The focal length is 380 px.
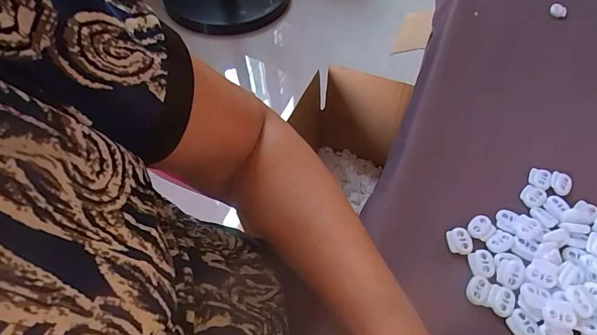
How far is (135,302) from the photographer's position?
7.47 inches

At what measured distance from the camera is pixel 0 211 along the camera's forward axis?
155mm

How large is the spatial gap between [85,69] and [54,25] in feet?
0.07

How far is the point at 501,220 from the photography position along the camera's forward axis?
304mm

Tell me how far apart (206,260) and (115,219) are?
121 millimetres

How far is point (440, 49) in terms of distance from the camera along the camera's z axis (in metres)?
0.47

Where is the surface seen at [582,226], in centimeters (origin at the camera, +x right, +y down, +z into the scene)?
(23.1, 4.8, 28.8)

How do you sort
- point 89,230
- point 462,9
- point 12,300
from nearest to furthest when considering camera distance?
point 12,300 → point 89,230 → point 462,9

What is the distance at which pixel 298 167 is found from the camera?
11.65 inches

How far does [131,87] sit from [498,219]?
0.930 ft

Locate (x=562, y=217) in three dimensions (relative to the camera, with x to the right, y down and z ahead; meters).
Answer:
(0.219, 0.041, 0.296)

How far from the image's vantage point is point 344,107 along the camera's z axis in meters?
0.81

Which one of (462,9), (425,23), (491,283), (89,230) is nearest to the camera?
(89,230)

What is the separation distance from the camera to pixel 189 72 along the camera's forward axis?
23.5 cm

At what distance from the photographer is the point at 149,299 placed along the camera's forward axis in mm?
199

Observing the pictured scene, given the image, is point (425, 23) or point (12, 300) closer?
point (12, 300)

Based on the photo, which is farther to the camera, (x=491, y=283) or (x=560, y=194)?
(x=560, y=194)

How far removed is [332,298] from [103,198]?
145mm

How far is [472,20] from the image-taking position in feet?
1.57

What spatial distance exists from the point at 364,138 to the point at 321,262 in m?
0.62

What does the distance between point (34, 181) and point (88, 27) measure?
0.238 feet

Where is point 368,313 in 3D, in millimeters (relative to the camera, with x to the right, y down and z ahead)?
(43, 89, 229)
